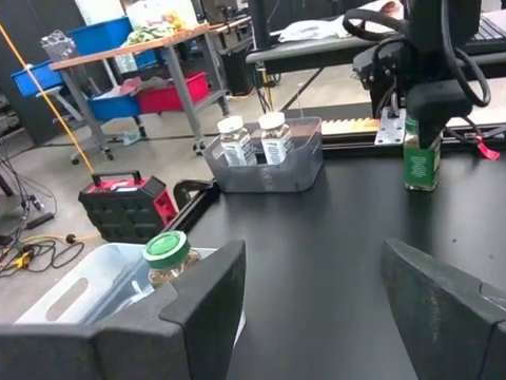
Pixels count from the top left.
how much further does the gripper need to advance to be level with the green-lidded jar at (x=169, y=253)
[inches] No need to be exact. About 7 in.
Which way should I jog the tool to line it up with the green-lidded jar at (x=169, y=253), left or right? My answer: left.
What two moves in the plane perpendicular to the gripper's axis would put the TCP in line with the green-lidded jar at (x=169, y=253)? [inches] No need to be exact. You'd move 5 in to the left and 4 in down.
